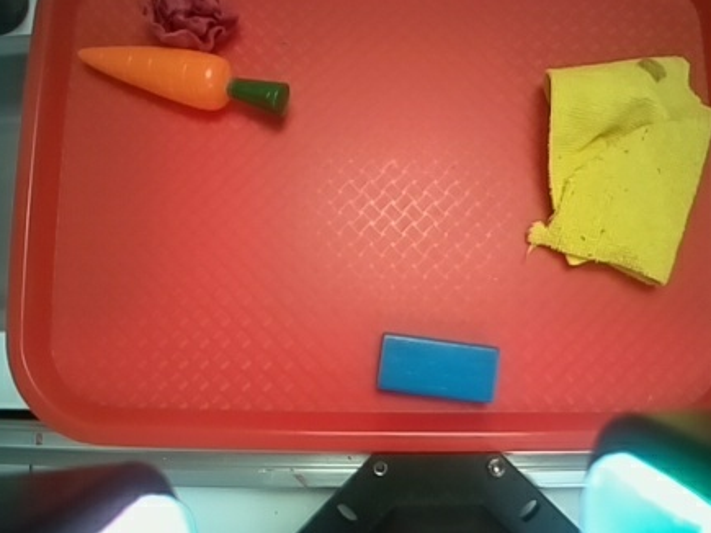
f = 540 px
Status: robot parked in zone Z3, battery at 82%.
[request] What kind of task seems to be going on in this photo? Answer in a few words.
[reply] Picking objects from a tray
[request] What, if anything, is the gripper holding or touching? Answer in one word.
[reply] Nothing
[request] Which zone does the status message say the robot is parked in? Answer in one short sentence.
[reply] The robot is parked in zone Z3.
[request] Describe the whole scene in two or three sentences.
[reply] A red tray with a textured surface is seen from above. On it are an orange carrot with a green top, a crumpled reddish-purple item, a folded yellow cloth and a blue rectangular block. Parts of a gripper show along the bottom edge of the photo.
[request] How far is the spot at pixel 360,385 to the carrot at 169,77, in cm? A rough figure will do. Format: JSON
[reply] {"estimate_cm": 19}
